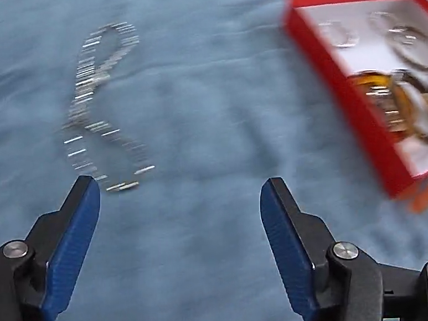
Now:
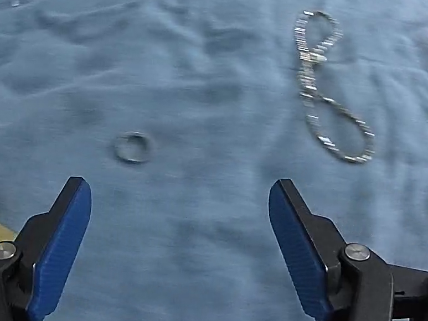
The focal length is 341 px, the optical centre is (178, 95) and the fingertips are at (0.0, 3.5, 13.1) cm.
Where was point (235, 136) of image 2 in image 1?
[1, 179]
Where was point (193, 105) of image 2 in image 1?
out of view
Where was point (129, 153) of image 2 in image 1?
out of view
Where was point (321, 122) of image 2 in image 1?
[87, 151]
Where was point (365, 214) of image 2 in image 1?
[132, 247]
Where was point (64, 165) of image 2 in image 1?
out of view
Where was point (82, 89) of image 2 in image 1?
out of view
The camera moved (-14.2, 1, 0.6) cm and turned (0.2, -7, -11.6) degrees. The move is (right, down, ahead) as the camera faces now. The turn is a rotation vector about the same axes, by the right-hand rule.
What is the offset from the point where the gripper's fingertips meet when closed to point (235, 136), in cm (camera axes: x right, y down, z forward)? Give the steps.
In image 1: (1, 179)
Lens distortion: too large to triangulate
Depth by eye ≈ 21.7 cm
Right of the camera = (x − centre x) × depth ÷ focal length = (235 − 178) × 21.7 ÷ 341 = 3.6 cm
Down from the camera = (y − centre y) × depth ÷ focal length = (136 − 95) × 21.7 ÷ 341 = 2.6 cm
From the fingertips = (right, down, depth) − fingertips = (3.6, 2.6, 21.7) − (0.0, 3.5, 13.1) = (3.6, -0.9, 8.6) cm
Would closing now pinch that exact spot? no
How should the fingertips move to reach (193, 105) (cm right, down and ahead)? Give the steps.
In image 1: out of view, so can't triangulate
Depth by eye ≈ 22.7 cm
Right of the camera = (x − centre x) × depth ÷ focal length = (193 − 178) × 22.7 ÷ 341 = 1.0 cm
Down from the camera = (y − centre y) × depth ÷ focal length = (105 − 95) × 22.7 ÷ 341 = 0.7 cm
From the fingertips = (right, down, depth) − fingertips = (1.0, 0.7, 22.7) − (0.0, 3.5, 13.1) = (1.0, -2.8, 9.6) cm
Would closing now pinch that exact spot? no
